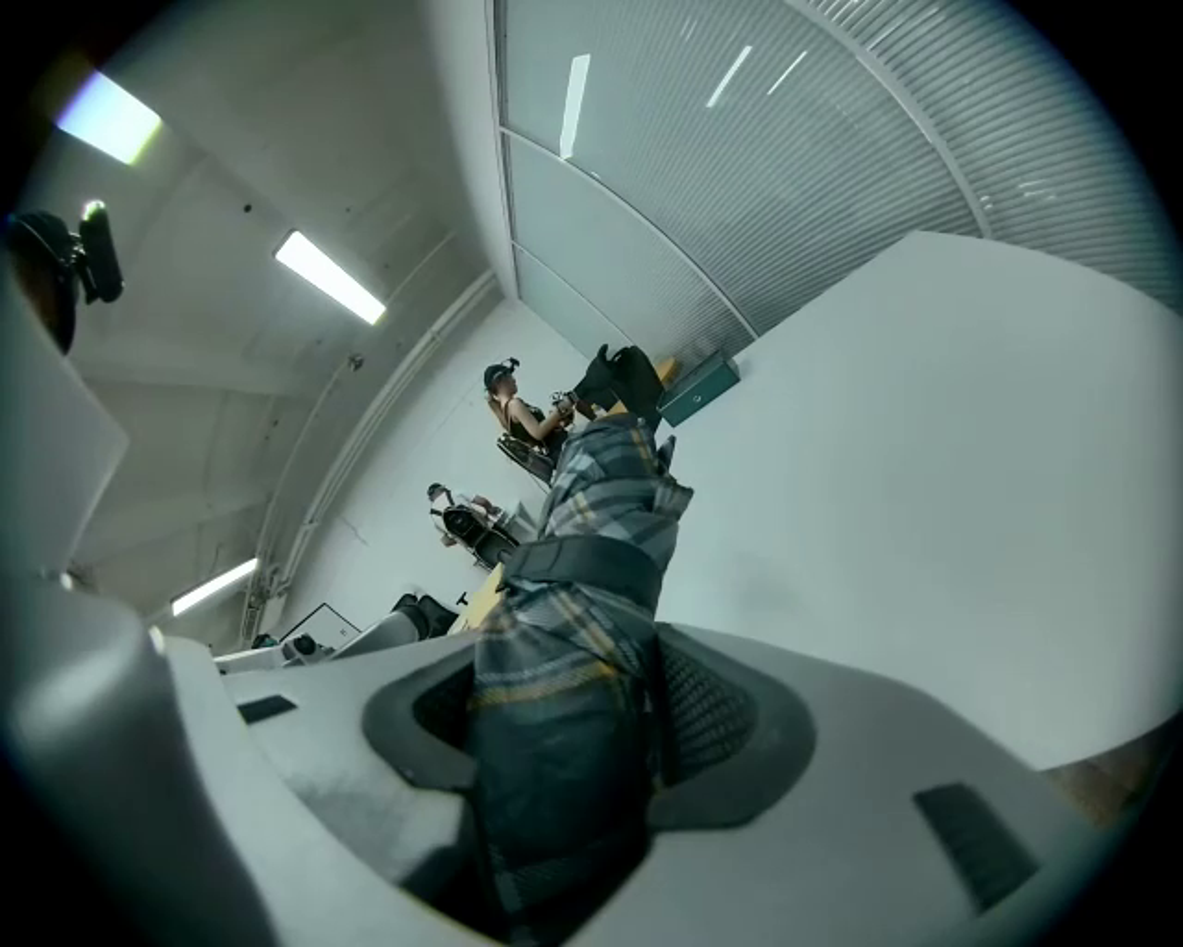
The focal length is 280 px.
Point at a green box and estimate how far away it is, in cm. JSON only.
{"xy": [695, 389], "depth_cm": 70.5}
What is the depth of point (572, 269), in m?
1.746
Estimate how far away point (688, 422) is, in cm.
74.5
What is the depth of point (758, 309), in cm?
105.2
